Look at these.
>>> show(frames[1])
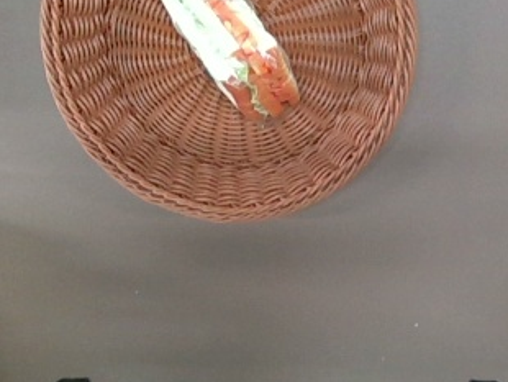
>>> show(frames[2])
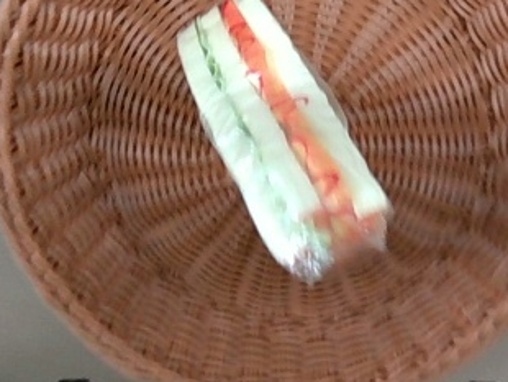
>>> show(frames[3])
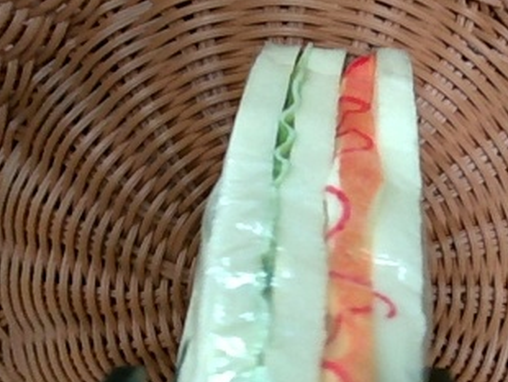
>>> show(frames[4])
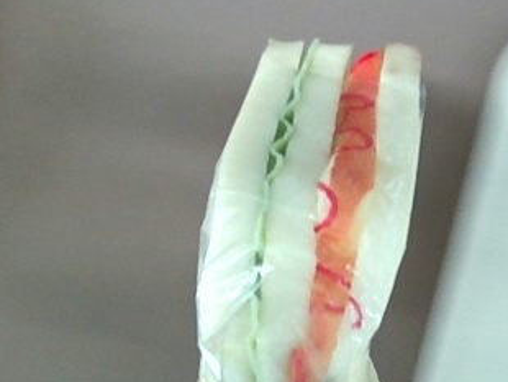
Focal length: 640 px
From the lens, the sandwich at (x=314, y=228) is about 13.6 cm away.
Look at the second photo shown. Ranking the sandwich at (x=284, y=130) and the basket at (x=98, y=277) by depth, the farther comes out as the basket.
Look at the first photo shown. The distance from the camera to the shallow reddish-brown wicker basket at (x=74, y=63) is 53.2 cm.
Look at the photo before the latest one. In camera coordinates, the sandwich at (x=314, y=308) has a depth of 13.8 cm.
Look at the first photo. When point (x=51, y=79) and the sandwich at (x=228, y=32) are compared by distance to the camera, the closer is the sandwich at (x=228, y=32).
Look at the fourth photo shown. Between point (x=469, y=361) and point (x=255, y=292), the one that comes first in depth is point (x=255, y=292).
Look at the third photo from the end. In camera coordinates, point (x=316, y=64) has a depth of 33.3 cm.
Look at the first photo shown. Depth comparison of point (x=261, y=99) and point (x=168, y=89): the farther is point (x=168, y=89).
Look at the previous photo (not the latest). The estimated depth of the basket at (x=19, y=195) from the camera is 22.6 cm.
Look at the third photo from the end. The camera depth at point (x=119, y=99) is 34.9 cm.
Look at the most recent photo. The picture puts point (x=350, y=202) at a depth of 13.8 cm.
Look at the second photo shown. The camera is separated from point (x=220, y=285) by 37.2 cm.
